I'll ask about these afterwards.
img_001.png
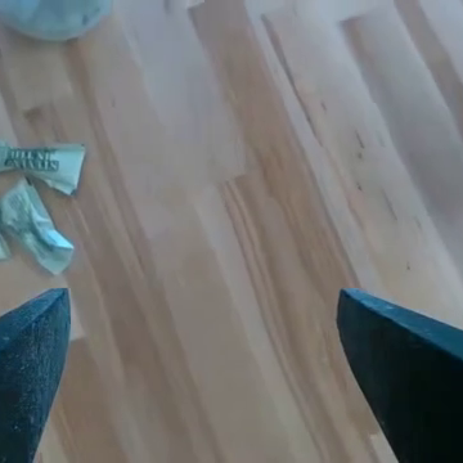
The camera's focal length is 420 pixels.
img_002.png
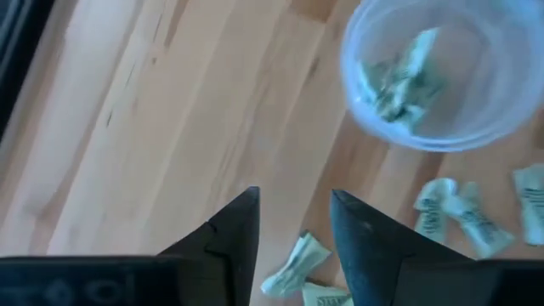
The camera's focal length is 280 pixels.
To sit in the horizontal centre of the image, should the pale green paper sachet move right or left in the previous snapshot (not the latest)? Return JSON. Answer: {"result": "right"}
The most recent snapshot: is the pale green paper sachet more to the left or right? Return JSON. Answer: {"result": "right"}
